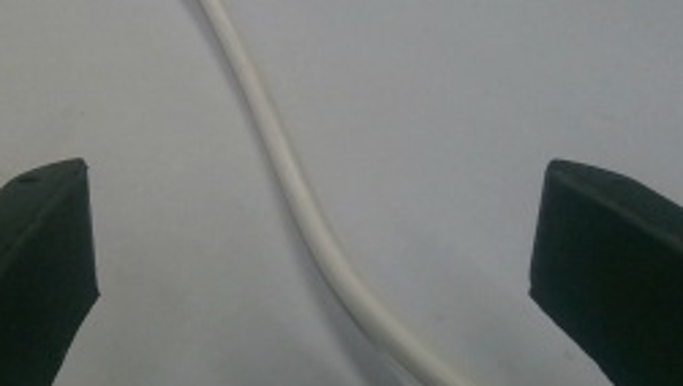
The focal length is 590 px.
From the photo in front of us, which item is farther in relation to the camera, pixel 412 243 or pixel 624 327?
pixel 412 243

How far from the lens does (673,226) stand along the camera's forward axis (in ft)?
0.28

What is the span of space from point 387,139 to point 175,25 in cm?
8.7

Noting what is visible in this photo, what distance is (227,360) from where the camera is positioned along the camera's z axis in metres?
0.13

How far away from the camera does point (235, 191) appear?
0.16m

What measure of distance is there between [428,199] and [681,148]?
0.10 metres

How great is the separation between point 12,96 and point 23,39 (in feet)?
0.10

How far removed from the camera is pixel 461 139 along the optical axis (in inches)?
7.63

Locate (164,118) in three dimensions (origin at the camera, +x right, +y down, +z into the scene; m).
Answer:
(-0.054, -0.023, 0.175)

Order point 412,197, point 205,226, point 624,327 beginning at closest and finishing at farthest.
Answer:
point 624,327 → point 205,226 → point 412,197

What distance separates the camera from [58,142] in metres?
0.16

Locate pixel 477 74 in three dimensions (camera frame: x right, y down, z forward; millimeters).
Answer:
(47, -42, 218)

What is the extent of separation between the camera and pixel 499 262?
0.17m

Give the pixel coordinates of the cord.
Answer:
(243, 74)

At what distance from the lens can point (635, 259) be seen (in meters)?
0.09

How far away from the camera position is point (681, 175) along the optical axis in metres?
0.20

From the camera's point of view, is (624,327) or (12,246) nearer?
(12,246)

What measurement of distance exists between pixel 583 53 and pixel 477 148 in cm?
7.9
